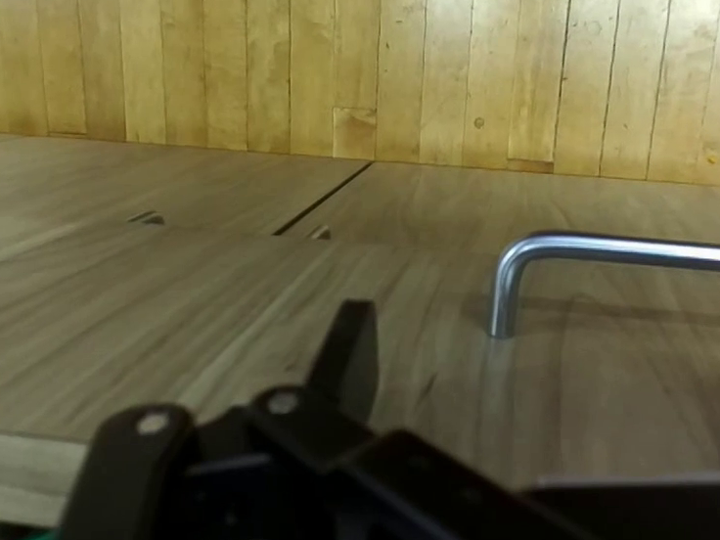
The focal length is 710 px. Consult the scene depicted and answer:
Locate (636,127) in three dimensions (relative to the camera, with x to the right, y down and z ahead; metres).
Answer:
(0.340, -0.175, 0.846)

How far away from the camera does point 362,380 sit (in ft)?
0.45

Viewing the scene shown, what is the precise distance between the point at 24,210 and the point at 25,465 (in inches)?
18.80

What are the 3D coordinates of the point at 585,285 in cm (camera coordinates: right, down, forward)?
(7.6, 0.5, 23.6)

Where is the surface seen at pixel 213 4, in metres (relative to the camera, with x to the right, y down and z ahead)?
(-0.187, -0.343, 0.928)

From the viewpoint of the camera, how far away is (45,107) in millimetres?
1024

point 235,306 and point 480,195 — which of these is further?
point 480,195

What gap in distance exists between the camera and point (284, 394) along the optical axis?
0.11 meters

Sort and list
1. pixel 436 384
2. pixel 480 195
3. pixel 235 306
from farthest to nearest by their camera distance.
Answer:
1. pixel 480 195
2. pixel 235 306
3. pixel 436 384

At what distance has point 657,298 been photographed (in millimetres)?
225

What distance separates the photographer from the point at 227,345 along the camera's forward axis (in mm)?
186

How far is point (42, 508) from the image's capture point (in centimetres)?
14.9

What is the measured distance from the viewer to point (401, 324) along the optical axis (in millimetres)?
202

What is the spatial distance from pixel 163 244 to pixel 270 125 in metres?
0.71

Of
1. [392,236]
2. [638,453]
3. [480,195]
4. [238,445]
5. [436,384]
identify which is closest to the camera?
[238,445]

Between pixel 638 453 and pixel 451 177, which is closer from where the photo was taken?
pixel 638 453

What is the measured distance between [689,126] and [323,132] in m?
0.46

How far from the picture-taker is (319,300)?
217 millimetres

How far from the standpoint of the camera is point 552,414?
15.6 centimetres

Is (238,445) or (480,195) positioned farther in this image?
(480,195)

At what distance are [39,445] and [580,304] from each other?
0.495 ft

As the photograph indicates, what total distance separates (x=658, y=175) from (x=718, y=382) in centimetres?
75.6

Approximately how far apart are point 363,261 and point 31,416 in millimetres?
125
